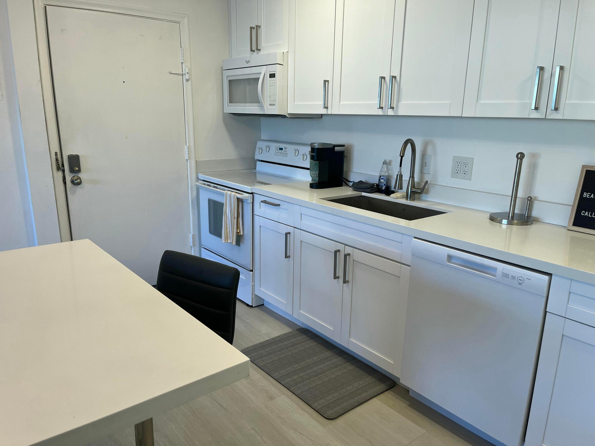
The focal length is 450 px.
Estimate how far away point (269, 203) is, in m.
2.950
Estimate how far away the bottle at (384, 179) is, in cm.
291.3
